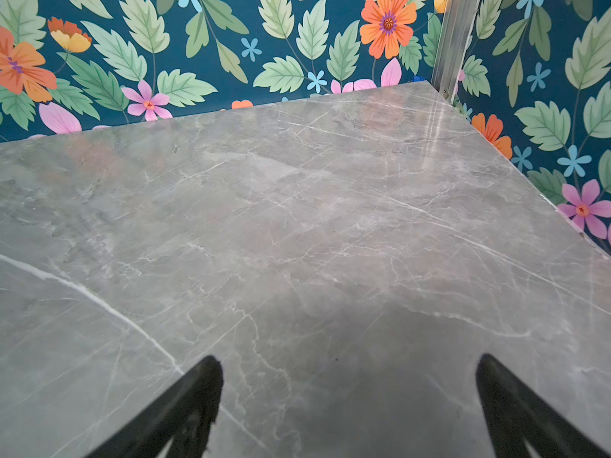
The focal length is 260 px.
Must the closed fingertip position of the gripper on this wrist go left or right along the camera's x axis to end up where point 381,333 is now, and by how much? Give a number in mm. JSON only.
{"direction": "right", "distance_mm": 38}

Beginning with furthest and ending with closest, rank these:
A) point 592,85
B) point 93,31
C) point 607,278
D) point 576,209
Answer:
point 93,31 > point 576,209 > point 592,85 > point 607,278

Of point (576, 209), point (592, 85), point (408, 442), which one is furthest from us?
point (576, 209)

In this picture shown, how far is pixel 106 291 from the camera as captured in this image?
0.227 m

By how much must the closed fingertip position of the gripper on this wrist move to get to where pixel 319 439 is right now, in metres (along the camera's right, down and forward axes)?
(-0.005, 0.059, 0.048)

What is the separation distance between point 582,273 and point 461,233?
89 millimetres

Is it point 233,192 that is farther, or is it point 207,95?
point 207,95

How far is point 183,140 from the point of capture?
0.356 m

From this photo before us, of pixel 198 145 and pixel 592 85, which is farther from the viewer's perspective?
pixel 198 145

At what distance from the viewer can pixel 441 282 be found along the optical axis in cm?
18.2

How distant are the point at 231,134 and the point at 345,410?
0.315 meters

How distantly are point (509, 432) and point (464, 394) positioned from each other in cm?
8.8

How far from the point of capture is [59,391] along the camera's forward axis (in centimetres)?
18.6

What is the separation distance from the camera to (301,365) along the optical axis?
0.167 meters

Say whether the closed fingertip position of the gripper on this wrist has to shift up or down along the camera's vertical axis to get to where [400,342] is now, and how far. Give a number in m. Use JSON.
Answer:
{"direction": "down", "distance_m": 0.022}

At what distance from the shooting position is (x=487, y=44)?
316mm

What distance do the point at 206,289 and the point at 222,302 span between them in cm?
1.9

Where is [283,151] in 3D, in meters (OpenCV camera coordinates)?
(-0.023, -0.087, 0.312)

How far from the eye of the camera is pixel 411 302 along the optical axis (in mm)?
177

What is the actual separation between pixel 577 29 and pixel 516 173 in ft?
0.453

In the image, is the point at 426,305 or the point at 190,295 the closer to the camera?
the point at 426,305

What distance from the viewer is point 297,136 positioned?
32.7 centimetres

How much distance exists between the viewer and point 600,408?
0.122 metres

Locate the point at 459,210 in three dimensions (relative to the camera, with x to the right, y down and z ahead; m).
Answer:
(0.143, -0.016, 0.219)

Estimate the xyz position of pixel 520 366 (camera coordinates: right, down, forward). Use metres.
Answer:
(0.131, 0.079, 0.142)

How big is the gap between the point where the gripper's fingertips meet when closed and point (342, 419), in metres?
0.074

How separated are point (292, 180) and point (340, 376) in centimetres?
18.2
